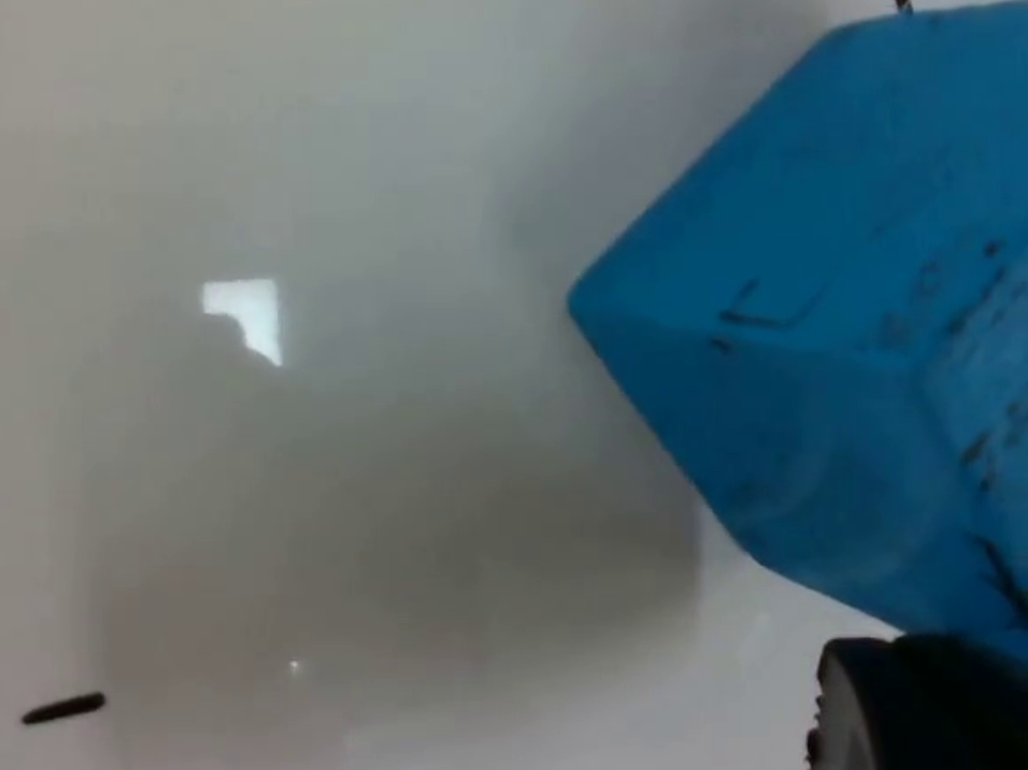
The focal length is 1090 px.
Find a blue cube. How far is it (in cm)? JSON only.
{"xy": [806, 317], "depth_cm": 11.3}
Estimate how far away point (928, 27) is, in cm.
14.3
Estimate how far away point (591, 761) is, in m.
0.16
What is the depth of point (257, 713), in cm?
13.8
